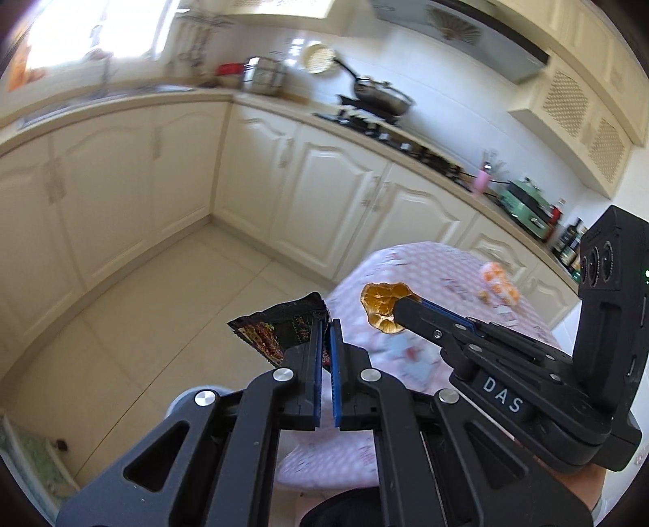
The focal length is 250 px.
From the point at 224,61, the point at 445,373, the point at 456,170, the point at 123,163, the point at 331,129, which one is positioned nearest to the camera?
the point at 445,373

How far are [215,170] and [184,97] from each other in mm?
509

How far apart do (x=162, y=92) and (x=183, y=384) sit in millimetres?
1116

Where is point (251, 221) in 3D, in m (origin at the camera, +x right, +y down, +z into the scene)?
(-0.391, -0.229, 1.300)

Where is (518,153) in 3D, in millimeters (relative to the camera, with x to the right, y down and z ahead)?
(1164, -663, 1054)

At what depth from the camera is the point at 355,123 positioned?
42.17 inches

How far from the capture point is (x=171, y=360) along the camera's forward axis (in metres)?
0.762

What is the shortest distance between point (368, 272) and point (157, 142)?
0.930m

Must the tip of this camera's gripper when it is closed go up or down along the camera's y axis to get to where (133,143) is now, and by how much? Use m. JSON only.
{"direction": "up", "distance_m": 0.467}

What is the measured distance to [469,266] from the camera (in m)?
0.500

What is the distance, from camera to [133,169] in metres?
0.692

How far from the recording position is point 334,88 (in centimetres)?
128.1

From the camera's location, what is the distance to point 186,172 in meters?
1.007

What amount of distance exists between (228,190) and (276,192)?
0.308 meters

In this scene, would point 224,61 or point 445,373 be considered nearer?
point 445,373

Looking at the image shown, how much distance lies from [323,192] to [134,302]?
978 millimetres

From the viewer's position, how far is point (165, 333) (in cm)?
82.9

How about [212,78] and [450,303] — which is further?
[212,78]

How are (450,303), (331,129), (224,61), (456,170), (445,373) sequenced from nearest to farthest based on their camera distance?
1. (445,373)
2. (450,303)
3. (331,129)
4. (456,170)
5. (224,61)

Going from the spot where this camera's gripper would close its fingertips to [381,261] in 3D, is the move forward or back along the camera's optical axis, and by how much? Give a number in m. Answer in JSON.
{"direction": "forward", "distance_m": 0.277}

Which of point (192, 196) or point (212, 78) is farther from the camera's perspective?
point (212, 78)

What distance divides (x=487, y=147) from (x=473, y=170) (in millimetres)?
177

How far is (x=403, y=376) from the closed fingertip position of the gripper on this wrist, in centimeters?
15.2

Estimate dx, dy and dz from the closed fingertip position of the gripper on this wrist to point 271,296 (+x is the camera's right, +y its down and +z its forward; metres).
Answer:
(-0.253, 0.125, 1.060)

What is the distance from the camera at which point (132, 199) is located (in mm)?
767

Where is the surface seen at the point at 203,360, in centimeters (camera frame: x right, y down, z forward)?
(-45.4, 36.7, 82.0)

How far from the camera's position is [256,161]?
1105mm
